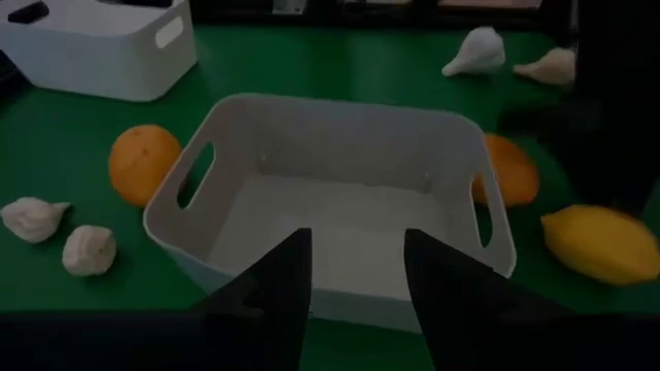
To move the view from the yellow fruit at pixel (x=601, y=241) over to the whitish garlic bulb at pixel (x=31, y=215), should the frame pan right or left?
Left.
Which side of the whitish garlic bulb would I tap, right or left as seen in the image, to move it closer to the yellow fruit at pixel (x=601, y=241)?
Left.
